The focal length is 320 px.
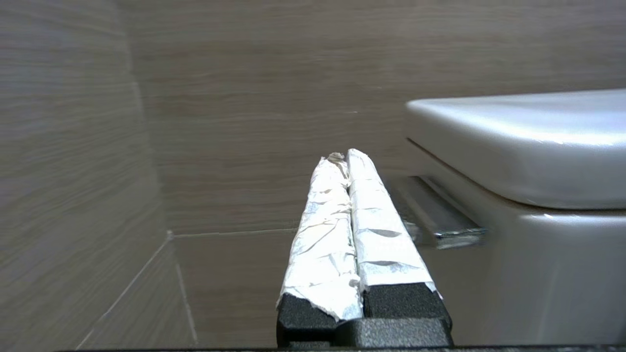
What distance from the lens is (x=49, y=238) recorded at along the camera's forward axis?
224mm

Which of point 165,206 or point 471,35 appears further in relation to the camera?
point 165,206

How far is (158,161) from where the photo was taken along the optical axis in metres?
0.379

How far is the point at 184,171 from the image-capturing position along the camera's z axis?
1.260 feet

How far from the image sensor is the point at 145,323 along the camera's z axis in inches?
13.30

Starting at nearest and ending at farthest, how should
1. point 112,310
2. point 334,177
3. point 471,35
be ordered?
point 334,177, point 112,310, point 471,35

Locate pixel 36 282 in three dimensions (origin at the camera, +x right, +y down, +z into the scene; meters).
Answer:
(-0.186, 0.069, 0.211)

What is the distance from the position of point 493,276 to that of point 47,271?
282mm

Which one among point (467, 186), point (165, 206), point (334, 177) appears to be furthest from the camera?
point (165, 206)

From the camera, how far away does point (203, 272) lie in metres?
0.430

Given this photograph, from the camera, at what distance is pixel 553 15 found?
0.336m

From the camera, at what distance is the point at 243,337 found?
1.539ft

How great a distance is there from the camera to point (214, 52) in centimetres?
34.1

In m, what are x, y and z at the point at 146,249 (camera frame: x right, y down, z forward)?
(-0.187, 0.077, 0.353)

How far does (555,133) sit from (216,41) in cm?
31.9

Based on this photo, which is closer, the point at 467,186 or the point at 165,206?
the point at 467,186

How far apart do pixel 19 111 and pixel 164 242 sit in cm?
22.5

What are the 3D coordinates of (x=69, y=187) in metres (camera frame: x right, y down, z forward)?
(-0.191, 0.005, 0.247)

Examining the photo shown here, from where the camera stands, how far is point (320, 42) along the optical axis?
340mm

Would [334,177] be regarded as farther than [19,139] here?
No

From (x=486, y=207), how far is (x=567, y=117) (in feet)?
0.195

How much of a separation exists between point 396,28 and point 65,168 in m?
0.333

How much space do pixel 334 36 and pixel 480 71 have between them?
169 millimetres
